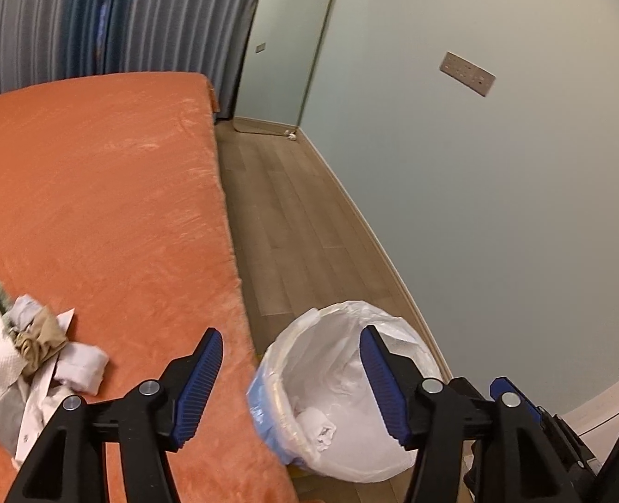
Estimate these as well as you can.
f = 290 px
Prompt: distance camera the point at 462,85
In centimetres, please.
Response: 81.1 centimetres

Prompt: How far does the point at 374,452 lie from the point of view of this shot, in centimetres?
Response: 33.8 centimetres

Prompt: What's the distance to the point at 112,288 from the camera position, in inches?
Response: 13.1 inches

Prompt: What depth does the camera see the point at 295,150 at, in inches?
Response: 73.9 inches

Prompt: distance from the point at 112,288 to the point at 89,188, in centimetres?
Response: 26.8 centimetres

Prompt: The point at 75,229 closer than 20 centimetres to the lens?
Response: no

